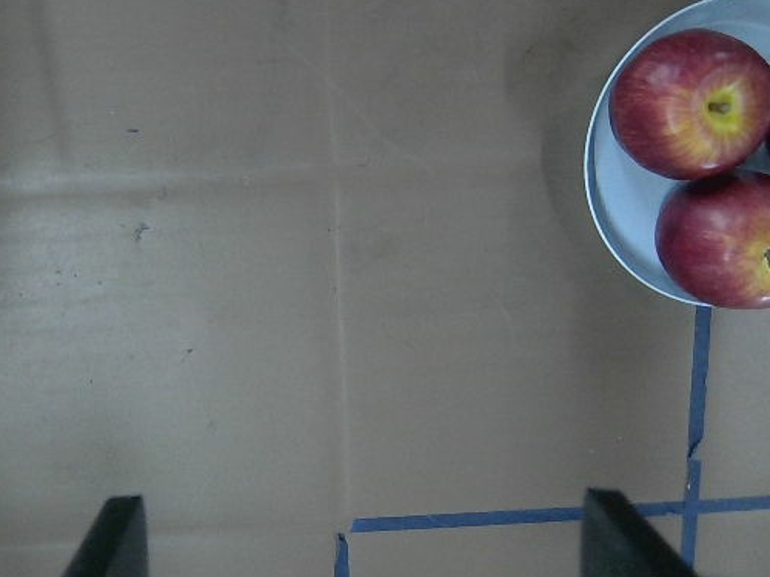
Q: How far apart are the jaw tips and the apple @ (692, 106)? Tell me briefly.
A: Around 301 mm to the apple @ (692, 106).
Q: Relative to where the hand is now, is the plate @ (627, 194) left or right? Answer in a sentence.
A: For the plate @ (627, 194), it's right.
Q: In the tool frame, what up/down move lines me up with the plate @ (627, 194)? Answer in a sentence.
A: You'd move 65 mm up.
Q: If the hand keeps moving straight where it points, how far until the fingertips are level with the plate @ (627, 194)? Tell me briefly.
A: 281 mm forward.
